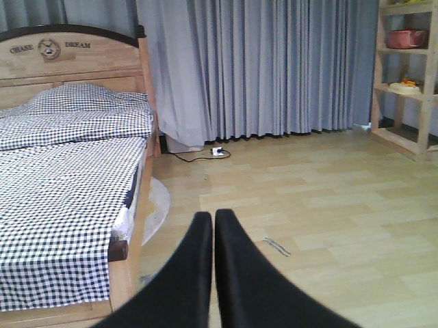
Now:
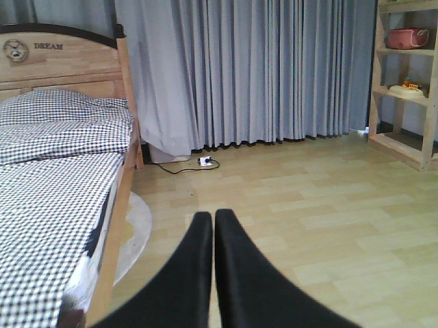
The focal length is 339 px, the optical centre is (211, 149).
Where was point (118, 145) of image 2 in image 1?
[142, 131]
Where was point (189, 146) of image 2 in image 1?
[203, 138]
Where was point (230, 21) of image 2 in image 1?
[242, 23]
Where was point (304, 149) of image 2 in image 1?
[309, 142]
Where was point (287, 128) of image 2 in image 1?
[294, 123]
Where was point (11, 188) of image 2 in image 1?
[56, 162]
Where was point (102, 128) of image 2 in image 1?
[128, 116]
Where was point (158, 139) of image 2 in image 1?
[174, 130]
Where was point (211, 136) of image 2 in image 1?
[222, 129]
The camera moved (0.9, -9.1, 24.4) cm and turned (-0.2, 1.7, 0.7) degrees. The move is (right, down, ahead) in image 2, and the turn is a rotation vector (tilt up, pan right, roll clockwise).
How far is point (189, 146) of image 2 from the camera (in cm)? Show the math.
Match in image 1: (203, 138)
Lens distortion: small
Without the rotation = (203, 138) rotated by (0.2, -1.7, -0.7) degrees = (193, 137)
Disparity in y = 137 - 146 = -9 px, too small to triangulate
Depth by eye ≈ 288.3 cm
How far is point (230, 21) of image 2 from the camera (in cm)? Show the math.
Match in image 1: (242, 23)
Lens distortion: small
Without the rotation = (242, 23) rotated by (0.2, -1.7, -0.7) degrees = (230, 22)
Disparity in y = 22 - 21 = 1 px, too small to triangulate
Depth by eye ≈ 280.6 cm
